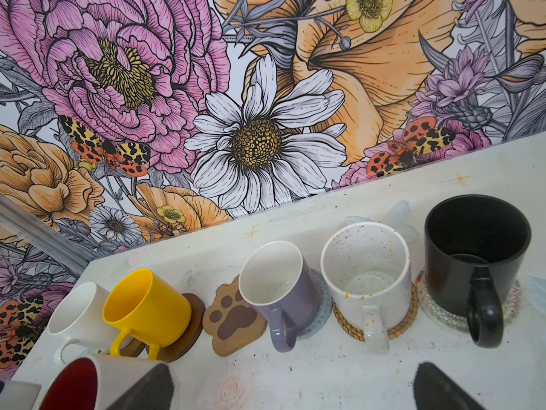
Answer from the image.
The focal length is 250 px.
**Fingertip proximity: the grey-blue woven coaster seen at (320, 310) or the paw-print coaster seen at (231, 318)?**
grey-blue woven coaster

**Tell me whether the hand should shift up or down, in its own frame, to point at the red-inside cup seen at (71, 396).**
down

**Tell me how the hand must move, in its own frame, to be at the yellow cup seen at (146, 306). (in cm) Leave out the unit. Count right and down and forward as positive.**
(-19.6, 15.2, 20.7)

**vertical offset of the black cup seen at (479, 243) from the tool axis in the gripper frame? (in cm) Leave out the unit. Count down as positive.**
4.7

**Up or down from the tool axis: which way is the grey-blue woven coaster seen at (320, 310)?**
down

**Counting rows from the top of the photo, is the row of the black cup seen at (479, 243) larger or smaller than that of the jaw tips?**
smaller

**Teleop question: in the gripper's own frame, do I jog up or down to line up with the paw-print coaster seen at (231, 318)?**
down

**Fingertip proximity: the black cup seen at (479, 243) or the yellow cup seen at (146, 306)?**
black cup

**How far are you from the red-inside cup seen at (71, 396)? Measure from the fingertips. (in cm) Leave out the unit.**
24.9

